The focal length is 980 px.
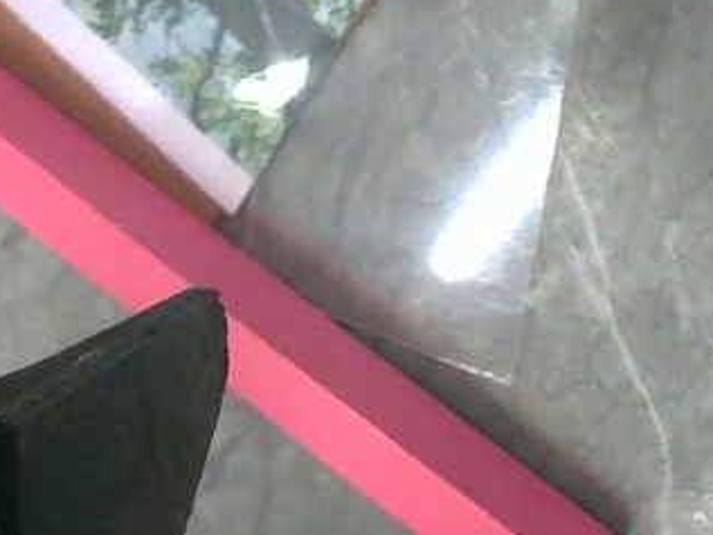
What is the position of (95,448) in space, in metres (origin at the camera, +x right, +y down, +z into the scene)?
(-0.027, 0.019, 0.114)

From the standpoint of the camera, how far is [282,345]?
24.2cm

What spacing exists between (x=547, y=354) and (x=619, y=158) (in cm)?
5.3

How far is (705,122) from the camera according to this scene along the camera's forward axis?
7.17 inches

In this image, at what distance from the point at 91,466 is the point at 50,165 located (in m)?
0.16

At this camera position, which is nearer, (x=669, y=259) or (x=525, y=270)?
(x=669, y=259)

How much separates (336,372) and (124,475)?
122mm

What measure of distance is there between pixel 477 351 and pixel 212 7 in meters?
0.10

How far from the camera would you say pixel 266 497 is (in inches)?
11.91

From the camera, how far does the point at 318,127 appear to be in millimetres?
235

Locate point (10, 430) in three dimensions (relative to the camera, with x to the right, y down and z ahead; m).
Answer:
(-0.031, 0.015, 0.098)

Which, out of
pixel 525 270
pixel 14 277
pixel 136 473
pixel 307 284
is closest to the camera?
pixel 136 473

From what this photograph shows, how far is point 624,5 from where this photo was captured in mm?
182

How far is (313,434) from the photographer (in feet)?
0.80

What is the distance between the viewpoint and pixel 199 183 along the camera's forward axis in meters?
0.26

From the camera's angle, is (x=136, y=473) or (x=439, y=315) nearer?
(x=136, y=473)

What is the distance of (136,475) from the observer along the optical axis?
0.12m
